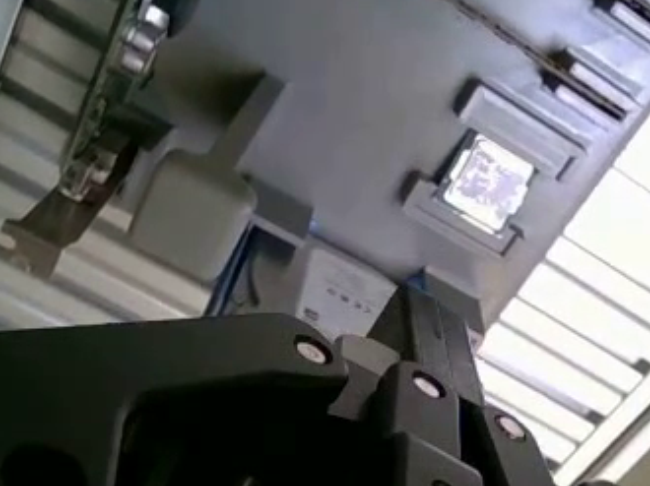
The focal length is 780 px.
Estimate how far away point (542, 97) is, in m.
0.334
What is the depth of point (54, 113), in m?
0.346
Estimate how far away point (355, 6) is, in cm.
31.6
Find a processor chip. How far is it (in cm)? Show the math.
Pixel: (489, 182)
Opposite edges: (454, 164), (521, 205)
Span in pixels = √((521 − 454)² + (205 − 164)²) = 79 px
Real span ≈ 3.6 cm
Depth = focal length × real span ÷ span in pixels = 780 × 3.6 ÷ 79 = 35.5 cm
